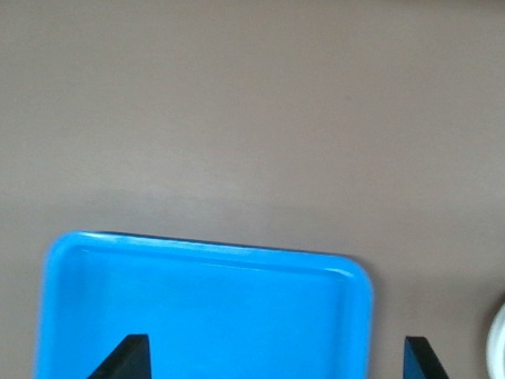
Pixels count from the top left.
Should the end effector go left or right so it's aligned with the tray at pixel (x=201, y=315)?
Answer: Left
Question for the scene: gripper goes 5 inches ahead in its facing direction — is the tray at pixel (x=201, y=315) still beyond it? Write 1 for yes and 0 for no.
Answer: 1
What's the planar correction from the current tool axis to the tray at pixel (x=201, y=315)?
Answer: Left by 3.8 inches, down by 3.4 inches
